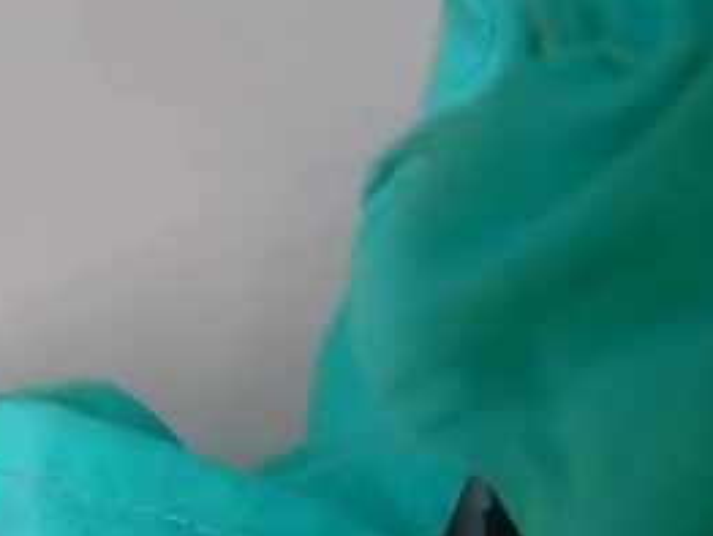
* **the point at (53, 134) observed depth:** 11 inches
* **depth reading for the point at (121, 461):** 6 inches
* **the point at (235, 338) camera distance:** 9 inches
* **viewer distance to the point at (9, 17):** 12 inches
* **the point at (9, 284) depth from viewpoint:** 10 inches
* **the point at (31, 112) depth estimate:** 11 inches
